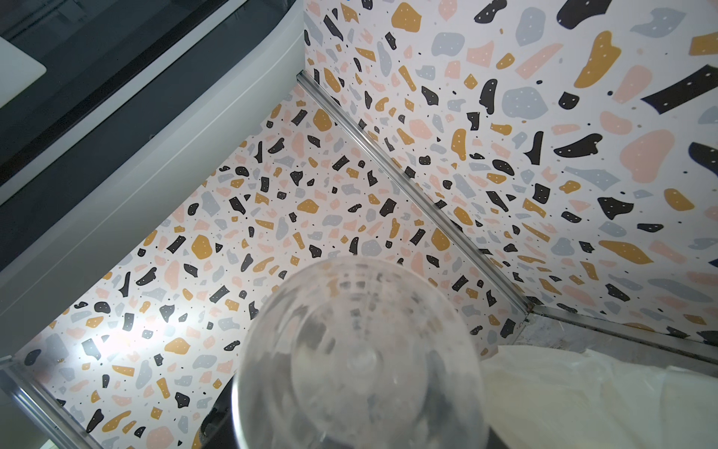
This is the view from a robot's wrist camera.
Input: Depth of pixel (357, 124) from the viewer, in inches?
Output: About 29.7 inches from the camera.
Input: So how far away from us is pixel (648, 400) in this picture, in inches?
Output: 7.3 inches.
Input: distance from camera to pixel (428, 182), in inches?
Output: Pixel (428, 182) sits about 27.4 inches away.
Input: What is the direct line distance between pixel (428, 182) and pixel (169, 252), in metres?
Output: The distance is about 0.755 metres.
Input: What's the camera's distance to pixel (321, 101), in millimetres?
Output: Depth: 763 millimetres.
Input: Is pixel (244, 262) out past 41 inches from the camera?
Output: No.
